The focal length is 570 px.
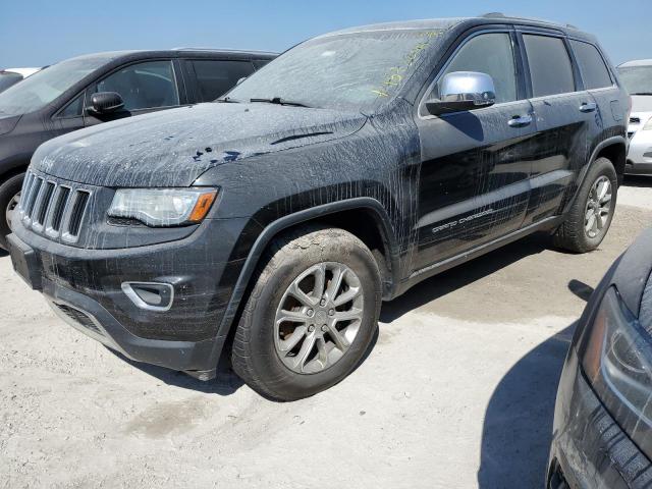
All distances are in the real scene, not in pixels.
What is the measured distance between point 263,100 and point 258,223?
137cm

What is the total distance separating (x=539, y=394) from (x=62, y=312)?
2333 mm

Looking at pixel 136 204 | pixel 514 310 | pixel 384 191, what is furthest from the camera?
pixel 514 310

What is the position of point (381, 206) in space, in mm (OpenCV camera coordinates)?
(272, -187, 2809)

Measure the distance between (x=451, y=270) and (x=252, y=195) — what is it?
261cm

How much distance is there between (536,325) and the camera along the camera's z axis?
3.60 meters

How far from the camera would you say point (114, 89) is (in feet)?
17.0

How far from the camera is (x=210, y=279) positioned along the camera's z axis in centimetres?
229

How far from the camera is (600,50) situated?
16.3 feet

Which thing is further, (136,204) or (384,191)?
(384,191)

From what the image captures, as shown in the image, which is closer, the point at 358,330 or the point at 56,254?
the point at 56,254

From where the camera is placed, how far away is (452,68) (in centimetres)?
330

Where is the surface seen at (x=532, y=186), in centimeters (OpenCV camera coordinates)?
(137, -38, 381)

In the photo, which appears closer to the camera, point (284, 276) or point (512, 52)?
point (284, 276)

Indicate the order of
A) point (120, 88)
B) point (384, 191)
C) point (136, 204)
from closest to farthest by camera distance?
point (136, 204) → point (384, 191) → point (120, 88)

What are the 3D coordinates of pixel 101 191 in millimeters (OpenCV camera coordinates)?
(-926, -220, 2359)

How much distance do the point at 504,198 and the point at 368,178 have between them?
124 cm

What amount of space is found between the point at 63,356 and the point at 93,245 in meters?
1.25

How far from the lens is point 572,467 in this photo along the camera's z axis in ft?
4.96

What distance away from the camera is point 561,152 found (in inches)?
161

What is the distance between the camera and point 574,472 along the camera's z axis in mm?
1498

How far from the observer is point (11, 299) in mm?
4070

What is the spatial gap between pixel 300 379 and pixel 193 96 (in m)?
3.79
